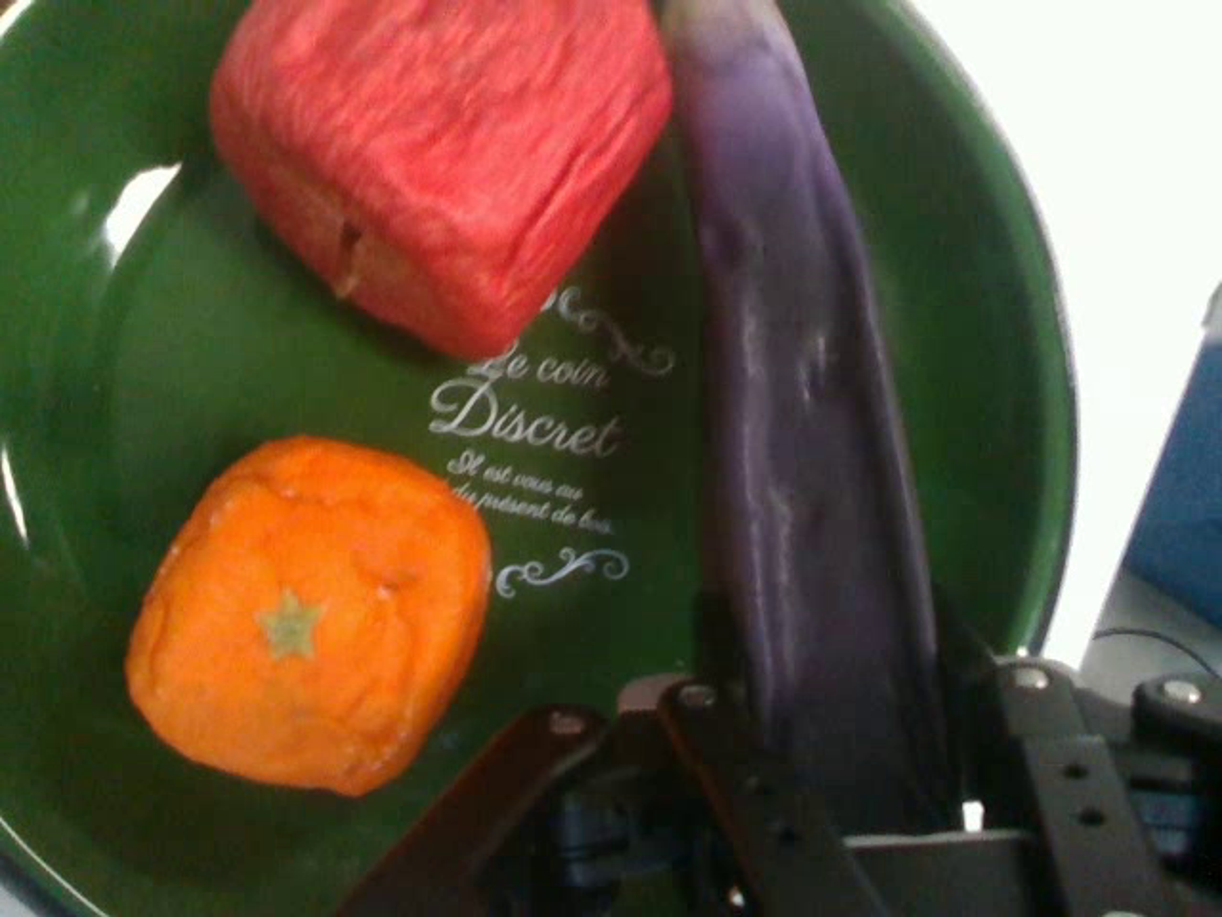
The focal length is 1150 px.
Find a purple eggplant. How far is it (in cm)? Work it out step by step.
Location: (802, 421)
Endpoints: (709, 425), (895, 404)
Apparent size = √((895 − 709)² + (425 − 404)²) = 187 px
Actual size ≈ 2.8 cm
Depth = focal length × actual size / apparent size = 1150 × 2.8 / 187 = 17.2 cm
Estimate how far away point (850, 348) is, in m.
0.17
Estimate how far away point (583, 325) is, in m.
0.25
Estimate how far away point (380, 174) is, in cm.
18.3
